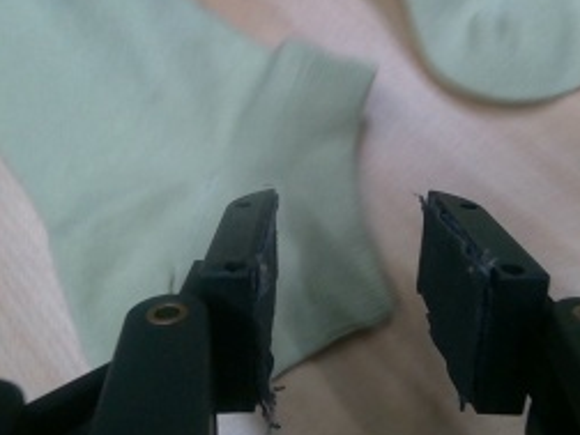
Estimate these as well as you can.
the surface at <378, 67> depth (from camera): 13.8 cm
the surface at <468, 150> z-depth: 12.8 cm
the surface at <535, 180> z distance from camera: 12.4 cm
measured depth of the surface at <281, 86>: 12.1 cm
